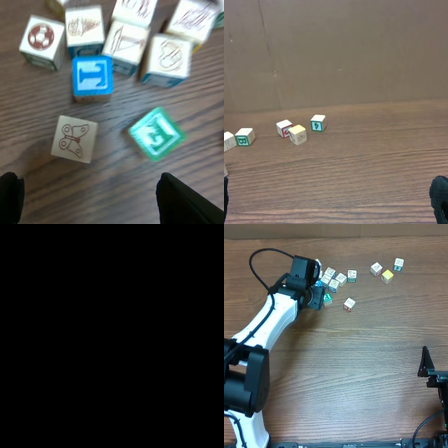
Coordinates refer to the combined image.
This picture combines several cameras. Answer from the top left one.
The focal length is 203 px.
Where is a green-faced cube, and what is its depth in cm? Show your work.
Position in the image: (155, 133)
Edge pixels: (142, 117), (170, 151)
Apparent span = sqrt((170 - 142)^2 + (151 - 117)^2) = 44 px
Real span ≈ 3.1 cm
Distance from the camera = focal length * real span / apparent span = 203 * 3.1 / 44 = 14.3 cm
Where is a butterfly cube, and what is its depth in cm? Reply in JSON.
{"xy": [74, 138], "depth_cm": 14.9}
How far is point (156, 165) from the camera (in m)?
0.171
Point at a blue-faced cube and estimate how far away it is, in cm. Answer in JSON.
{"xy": [92, 78], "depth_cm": 15.3}
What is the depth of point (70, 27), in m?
0.159
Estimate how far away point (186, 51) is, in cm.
15.0
